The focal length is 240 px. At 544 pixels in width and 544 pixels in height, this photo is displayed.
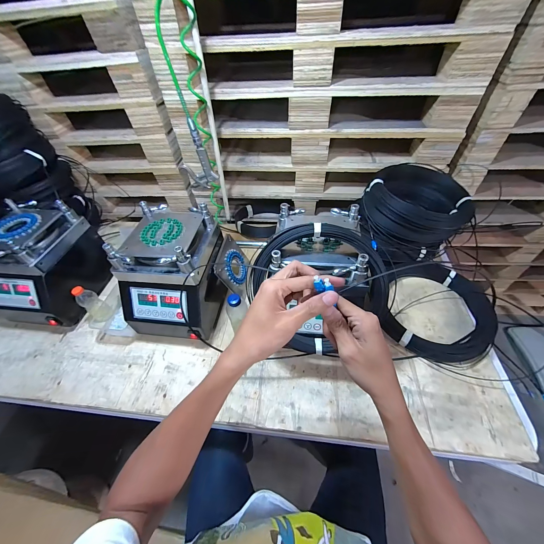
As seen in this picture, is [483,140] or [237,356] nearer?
[237,356]

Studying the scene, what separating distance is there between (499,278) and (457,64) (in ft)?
3.57

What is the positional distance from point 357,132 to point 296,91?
263 mm

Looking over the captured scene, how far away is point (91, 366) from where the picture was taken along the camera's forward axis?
2.232 feet

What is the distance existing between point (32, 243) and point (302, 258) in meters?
0.75

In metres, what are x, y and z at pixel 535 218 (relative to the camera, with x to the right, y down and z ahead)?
(1.112, -0.228, 1.008)

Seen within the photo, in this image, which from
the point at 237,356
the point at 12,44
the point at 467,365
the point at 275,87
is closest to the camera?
the point at 237,356

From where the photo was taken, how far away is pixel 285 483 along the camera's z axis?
3.492 ft

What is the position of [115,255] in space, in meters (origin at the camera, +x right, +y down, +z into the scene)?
(-0.372, -0.038, 0.567)

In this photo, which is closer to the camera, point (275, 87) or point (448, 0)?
point (275, 87)

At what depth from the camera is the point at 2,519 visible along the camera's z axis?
26.63 inches

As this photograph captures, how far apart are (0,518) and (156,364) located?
0.62 m

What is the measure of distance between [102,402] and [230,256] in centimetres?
51.3

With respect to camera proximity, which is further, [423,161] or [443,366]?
[423,161]

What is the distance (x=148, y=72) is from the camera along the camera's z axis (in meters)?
0.82

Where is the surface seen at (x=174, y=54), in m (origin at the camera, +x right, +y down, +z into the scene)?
(-0.311, -0.695, 0.764)

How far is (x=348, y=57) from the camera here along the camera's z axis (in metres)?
0.91

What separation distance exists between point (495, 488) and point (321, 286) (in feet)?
4.89

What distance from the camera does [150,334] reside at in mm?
722

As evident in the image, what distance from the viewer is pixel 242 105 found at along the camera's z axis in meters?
1.05

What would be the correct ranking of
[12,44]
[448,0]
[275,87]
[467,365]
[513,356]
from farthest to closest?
[513,356], [448,0], [12,44], [275,87], [467,365]

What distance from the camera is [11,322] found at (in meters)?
0.78

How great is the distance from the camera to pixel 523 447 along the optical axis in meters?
0.50
